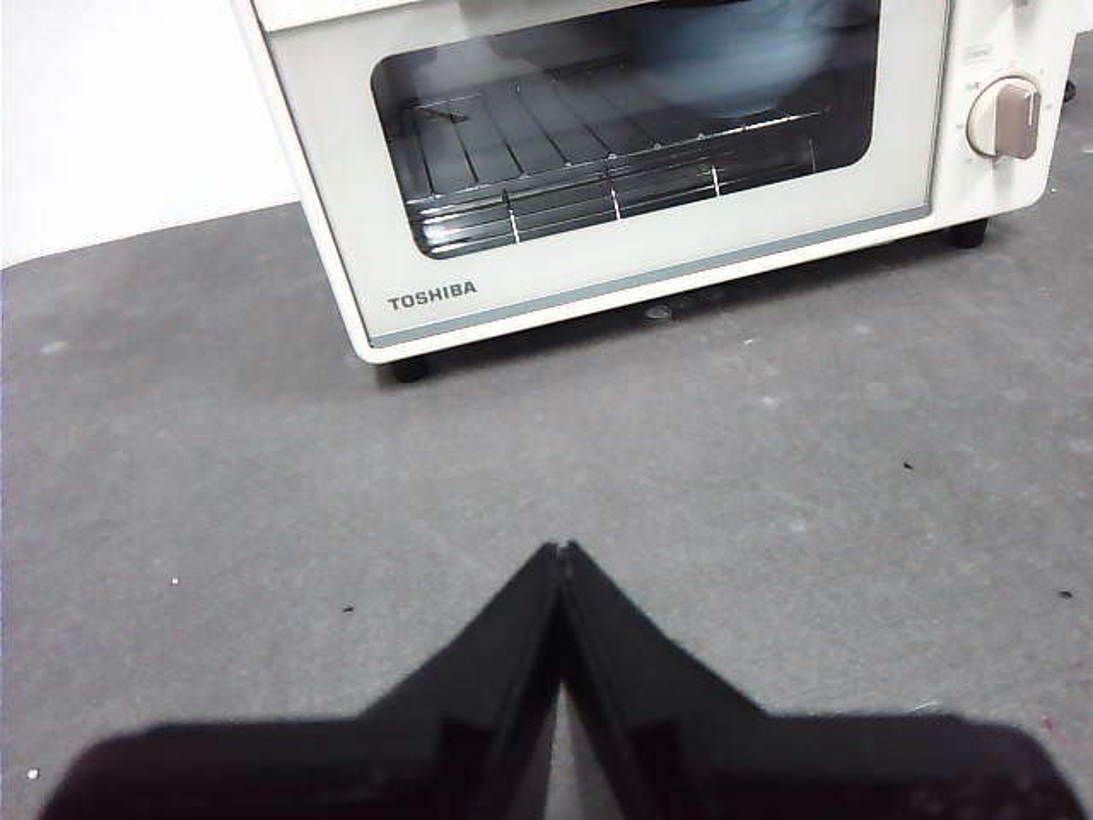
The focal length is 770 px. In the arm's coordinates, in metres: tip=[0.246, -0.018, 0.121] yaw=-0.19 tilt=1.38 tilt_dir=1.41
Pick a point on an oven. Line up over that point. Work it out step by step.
Oven: pixel (649, 154)
Going straight down, the gripper lands: below the picture
Offset right in the picture ≈ 0.041 m
Offset up in the picture ≈ 0.271 m
Picture right, in the arm's axes = (cos(yaw), sin(yaw)) = (cos(-0.19), sin(-0.19)) = (0.982, -0.189)
Picture up, in the arm's axes = (-sin(yaw), cos(yaw)) = (0.189, 0.982)
Move = offset right * picture right + offset up * picture up = 0.041 * (0.982, -0.189) + 0.271 * (0.189, 0.982) = (0.091, 0.258) m
Goal = tip + move = (0.246, -0.018) + (0.091, 0.258) = (0.337, 0.240) m
Distance to move = sqrt(0.091^2 + 0.258^2) = 0.274 m
Lined up before moving (within 0.02 m)? 0.274 >= 0.02, so no
